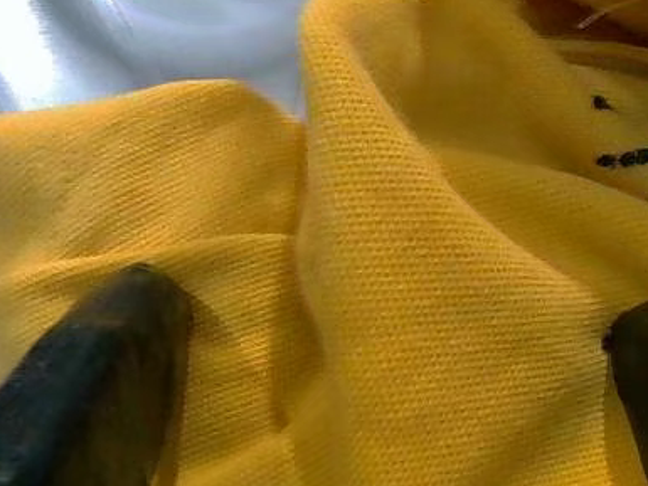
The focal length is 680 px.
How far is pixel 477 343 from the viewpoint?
0.090 metres

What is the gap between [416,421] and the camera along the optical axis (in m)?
0.087

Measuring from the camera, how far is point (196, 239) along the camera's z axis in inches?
4.18

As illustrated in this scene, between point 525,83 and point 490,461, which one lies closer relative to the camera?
point 490,461

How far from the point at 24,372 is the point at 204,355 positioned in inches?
1.28

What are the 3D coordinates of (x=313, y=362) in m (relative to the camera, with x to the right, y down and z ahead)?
(-0.001, 0.018, 0.103)

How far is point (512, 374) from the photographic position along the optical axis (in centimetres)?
9.1

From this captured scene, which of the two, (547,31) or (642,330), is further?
(547,31)

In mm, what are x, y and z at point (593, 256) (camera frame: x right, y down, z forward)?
(41, 2, 102)

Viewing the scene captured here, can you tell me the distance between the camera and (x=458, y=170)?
10.7cm

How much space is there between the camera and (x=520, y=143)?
0.114 m

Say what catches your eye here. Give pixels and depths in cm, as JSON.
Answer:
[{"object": "cloth", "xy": [485, 148], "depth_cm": 11.4}]

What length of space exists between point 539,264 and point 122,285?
0.191ft

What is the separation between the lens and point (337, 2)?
4.26 inches

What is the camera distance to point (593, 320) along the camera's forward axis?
0.098m

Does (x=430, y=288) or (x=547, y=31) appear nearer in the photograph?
(x=430, y=288)
